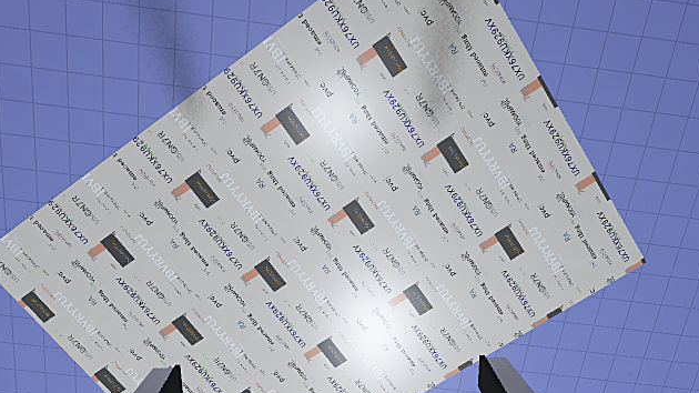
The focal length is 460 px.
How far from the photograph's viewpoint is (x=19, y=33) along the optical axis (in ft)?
0.722

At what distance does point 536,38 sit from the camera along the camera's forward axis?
222mm

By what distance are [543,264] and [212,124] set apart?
190 mm

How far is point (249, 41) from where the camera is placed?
0.222 meters

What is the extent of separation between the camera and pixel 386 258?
250 millimetres

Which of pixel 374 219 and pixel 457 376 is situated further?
pixel 457 376

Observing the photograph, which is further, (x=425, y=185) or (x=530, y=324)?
(x=530, y=324)

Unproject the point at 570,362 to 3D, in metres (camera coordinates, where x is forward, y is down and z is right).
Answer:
(0.267, 0.096, 0.129)

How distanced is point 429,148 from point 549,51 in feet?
0.241

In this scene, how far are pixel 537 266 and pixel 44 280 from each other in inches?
10.60

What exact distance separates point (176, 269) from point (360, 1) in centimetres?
16.8

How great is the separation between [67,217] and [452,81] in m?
0.211

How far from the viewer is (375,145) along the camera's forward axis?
23.4 cm

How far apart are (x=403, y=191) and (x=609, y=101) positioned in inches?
4.40

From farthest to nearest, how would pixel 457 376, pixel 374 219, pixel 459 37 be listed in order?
pixel 457 376, pixel 374 219, pixel 459 37

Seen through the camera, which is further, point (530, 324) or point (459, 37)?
point (530, 324)

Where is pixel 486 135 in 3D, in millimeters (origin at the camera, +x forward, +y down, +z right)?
(233, -31, 70)

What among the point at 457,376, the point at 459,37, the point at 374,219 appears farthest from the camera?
the point at 457,376

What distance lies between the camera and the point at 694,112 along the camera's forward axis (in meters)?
0.231

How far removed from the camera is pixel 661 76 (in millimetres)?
227

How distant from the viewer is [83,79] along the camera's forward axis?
0.740ft

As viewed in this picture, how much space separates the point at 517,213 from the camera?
0.244 meters

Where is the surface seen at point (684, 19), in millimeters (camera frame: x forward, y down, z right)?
(220, -85, 160)
